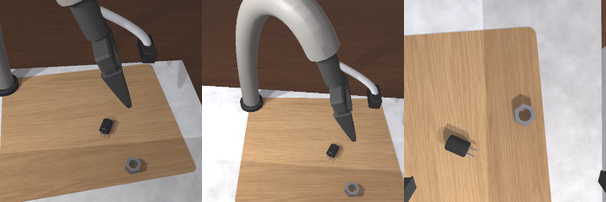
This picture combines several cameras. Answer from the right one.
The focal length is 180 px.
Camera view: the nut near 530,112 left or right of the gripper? Right
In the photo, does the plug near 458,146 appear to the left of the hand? Yes
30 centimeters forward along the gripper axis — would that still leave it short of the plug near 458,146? No
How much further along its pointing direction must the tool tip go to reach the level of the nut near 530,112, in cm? 26.0 centimeters
